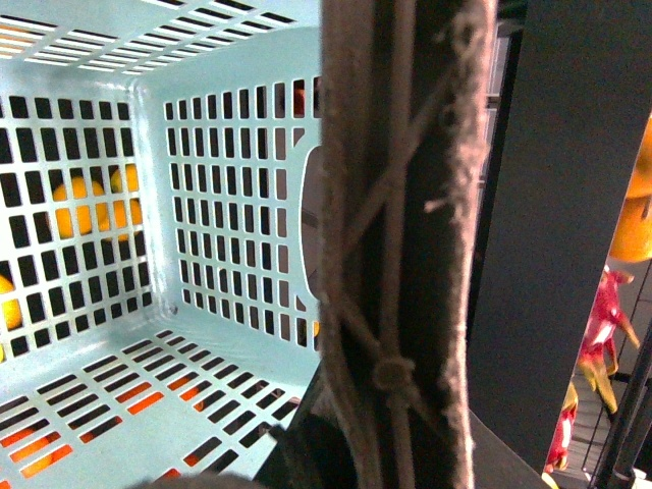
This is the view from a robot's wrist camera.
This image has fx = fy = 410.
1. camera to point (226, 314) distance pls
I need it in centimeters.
Estimated at 36.2 centimeters.
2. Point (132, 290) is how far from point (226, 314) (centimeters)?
Roughly 8.3 centimeters.
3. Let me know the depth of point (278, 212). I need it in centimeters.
Approximately 29.9 centimeters.
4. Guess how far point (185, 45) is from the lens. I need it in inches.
Its depth is about 9.6 inches.
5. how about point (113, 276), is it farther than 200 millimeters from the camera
Yes.
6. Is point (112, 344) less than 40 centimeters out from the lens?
Yes.
